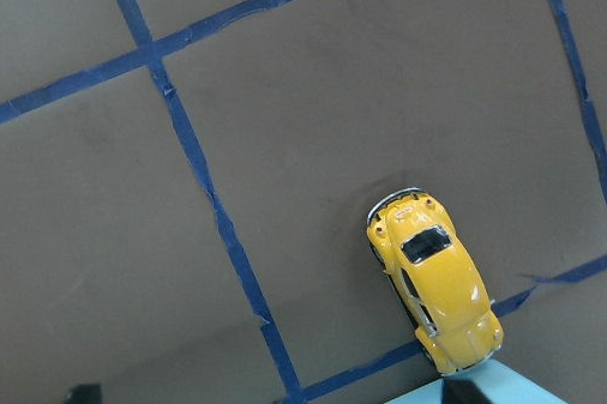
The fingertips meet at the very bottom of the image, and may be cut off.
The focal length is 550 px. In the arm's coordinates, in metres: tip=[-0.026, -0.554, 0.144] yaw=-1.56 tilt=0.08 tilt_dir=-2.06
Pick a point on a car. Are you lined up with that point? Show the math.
Car: at (425, 260)
Spot straight below the gripper: (231, 263)
Error right in the picture ≈ 0.098 m
Error up in the picture ≈ 0.007 m
Picture right, in the arm's axes = (cos(yaw), sin(yaw)) = (cos(-1.56), sin(-1.56)) = (0.011, -1.000)
Picture up, in the arm's axes = (-sin(yaw), cos(yaw)) = (1.000, 0.011)
Move = error right · picture right + error up · picture up = 0.098 · (0.011, -1.000) + 0.007 · (1.000, 0.011) = (0.008, -0.098) m
New position = tip + move = (-0.026, -0.554) + (0.008, -0.098) = (-0.018, -0.652) m
Distance to move = √(0.008² + (-0.098)²) = 0.098 m
Lined up (within 0.02 m)? 0.098 ≥ 0.02, so no
